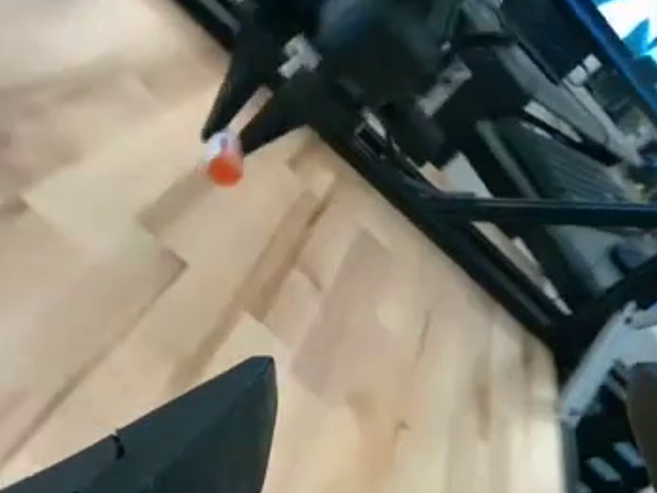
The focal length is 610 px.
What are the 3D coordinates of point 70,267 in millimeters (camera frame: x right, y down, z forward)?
(-131, 11, 332)

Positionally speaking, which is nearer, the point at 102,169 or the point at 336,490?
the point at 336,490

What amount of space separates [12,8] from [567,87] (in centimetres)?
89.0

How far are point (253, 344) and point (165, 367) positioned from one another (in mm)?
65

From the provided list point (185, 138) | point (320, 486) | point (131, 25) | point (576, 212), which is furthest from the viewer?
point (576, 212)

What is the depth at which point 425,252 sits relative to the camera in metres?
0.618

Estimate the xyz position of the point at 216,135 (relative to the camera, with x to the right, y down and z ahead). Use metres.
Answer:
(-0.062, -0.063, 0.361)

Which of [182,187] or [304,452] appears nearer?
[304,452]

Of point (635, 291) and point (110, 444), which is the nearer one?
point (110, 444)

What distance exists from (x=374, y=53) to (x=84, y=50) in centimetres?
26.7

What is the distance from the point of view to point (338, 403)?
393 millimetres

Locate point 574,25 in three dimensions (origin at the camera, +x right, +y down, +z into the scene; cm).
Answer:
(37.4, -33.5, 90.3)

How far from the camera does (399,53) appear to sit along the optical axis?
0.921ft

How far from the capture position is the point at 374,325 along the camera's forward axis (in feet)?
1.564

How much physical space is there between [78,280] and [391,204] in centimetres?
36.9

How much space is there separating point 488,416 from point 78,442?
336 mm

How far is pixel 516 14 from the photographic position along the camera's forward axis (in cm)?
105.8

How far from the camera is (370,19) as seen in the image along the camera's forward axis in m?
0.275

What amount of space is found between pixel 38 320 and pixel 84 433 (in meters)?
0.060

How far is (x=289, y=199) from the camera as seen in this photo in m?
0.512

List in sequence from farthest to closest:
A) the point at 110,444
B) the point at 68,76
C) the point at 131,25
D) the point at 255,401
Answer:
the point at 131,25, the point at 68,76, the point at 255,401, the point at 110,444

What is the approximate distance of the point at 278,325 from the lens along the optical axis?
0.405 m

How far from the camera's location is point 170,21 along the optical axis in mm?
570
